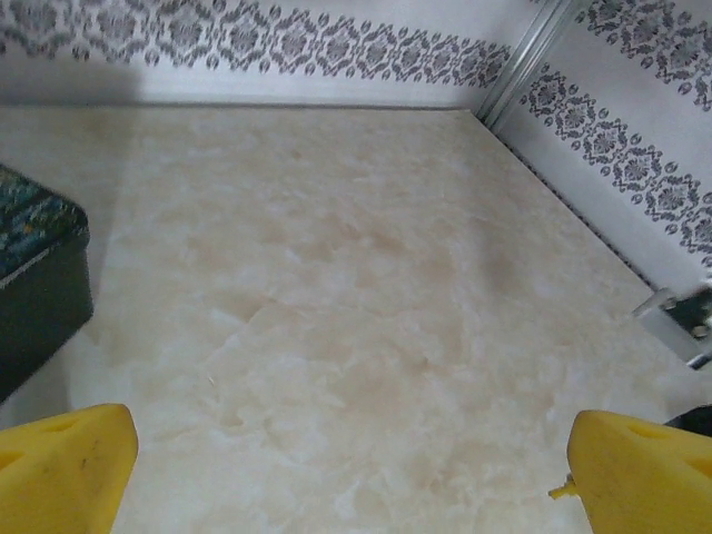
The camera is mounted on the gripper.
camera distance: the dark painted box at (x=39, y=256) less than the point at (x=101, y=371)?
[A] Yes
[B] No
[A]
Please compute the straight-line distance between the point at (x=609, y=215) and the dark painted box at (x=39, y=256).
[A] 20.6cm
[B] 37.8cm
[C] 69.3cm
[C]
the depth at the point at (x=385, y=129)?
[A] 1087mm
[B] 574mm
[B]
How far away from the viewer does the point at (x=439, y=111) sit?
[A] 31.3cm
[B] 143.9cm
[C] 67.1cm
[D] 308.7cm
[C]
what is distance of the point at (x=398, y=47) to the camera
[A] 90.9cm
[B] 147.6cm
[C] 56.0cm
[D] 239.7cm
[C]
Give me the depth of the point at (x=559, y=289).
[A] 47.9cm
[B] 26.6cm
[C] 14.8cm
[A]
